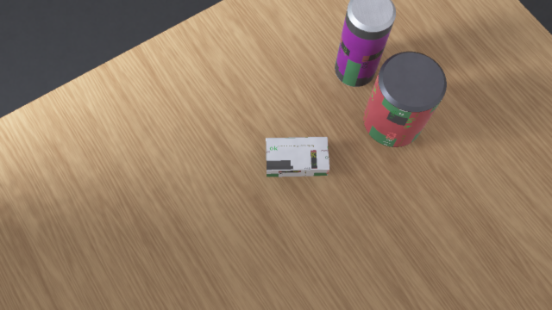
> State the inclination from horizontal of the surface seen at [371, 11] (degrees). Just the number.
0
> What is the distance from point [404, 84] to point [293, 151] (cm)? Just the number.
15.1
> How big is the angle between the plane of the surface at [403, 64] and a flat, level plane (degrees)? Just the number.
0
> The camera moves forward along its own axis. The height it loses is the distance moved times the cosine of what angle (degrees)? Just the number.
21
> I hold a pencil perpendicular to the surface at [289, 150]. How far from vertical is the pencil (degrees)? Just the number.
0
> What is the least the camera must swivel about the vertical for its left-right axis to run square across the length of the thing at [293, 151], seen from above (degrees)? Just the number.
87
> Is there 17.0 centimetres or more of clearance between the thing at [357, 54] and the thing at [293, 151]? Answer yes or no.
No
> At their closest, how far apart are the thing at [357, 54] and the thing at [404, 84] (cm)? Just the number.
2.1
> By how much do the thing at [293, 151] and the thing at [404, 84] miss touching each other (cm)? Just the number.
5.4
